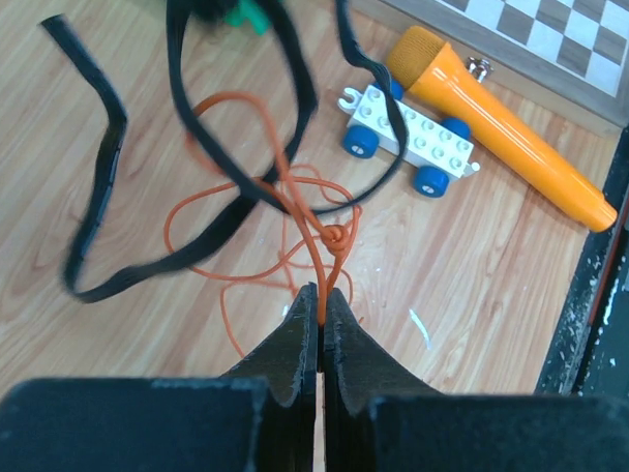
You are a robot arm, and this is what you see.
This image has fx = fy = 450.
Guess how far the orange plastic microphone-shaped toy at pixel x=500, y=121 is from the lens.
351 mm
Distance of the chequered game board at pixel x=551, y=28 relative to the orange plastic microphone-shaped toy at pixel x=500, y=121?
119 mm
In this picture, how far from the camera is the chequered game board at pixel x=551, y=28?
390 mm
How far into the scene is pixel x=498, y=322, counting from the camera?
359 mm
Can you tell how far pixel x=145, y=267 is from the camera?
314 mm
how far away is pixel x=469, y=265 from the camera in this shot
362 mm
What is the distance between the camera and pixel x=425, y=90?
346 mm
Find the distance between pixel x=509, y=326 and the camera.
360 mm
